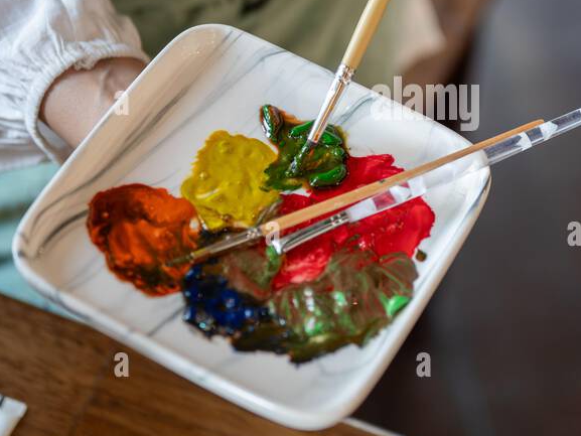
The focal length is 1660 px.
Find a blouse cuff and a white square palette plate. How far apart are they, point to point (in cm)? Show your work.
Blouse cuff: at (54, 71), depth ~ 87.3 cm
White square palette plate: at (166, 158), depth ~ 84.3 cm
Offset across the image ~ 7.8 cm
Depth offset = 87.3 - 84.3 = 3.0 cm
Total distance = sqrt(offset across the image**2 + depth offset**2) = sqrt(7.8**2 + 3.0**2) = 8.4 cm
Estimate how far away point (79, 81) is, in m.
0.880
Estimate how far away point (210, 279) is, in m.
0.813
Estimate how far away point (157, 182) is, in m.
0.835
